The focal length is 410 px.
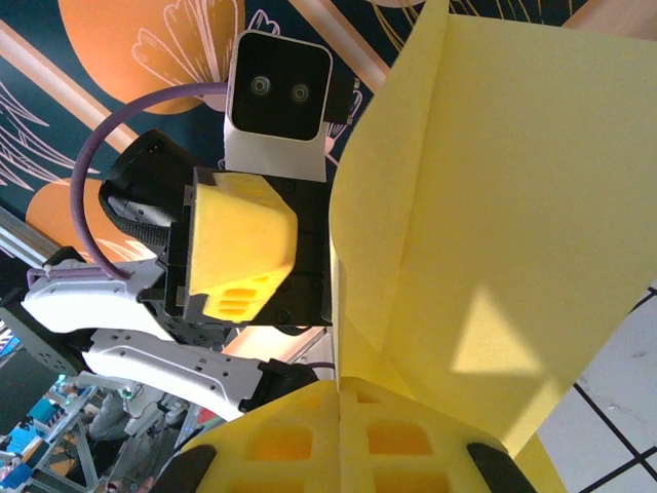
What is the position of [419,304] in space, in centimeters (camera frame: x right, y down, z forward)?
(3.0, 1.8, 13.4)

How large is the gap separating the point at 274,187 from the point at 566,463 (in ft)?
0.993

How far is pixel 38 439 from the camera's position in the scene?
8.961ft

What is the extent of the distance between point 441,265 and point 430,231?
11mm

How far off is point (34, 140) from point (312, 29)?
1.586ft

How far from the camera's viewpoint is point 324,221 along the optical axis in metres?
0.190

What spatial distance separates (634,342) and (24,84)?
0.837 metres

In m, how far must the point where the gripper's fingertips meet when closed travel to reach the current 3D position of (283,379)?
0.357

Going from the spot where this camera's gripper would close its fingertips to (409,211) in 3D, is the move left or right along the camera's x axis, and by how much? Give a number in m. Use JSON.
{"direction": "right", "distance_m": 0.024}

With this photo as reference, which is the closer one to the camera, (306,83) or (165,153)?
(306,83)

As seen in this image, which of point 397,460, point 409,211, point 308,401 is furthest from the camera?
point 409,211

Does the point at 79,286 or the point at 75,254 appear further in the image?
the point at 75,254

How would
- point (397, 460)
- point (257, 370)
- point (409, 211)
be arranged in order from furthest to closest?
point (257, 370)
point (409, 211)
point (397, 460)

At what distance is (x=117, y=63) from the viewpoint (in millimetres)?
599

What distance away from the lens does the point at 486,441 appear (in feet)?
0.207

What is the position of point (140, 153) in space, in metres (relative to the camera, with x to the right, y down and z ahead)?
(-0.107, -0.056, 0.230)

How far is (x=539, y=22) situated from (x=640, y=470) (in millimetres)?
599

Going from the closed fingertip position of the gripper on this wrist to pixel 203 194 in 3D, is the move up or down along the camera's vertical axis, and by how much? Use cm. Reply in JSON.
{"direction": "up", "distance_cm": 5.0}

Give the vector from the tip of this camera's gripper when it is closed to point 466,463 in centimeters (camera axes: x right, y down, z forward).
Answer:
(1.8, -0.4, -3.6)

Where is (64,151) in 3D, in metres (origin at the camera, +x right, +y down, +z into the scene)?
(-0.437, -0.164, 0.665)

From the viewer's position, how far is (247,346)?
0.799 meters

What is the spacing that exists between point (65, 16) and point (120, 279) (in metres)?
0.473

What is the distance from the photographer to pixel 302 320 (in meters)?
0.185

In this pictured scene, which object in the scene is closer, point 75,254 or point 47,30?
point 75,254

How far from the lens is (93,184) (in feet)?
2.119

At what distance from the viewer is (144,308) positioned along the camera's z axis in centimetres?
31.9

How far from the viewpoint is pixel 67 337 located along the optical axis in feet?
1.348
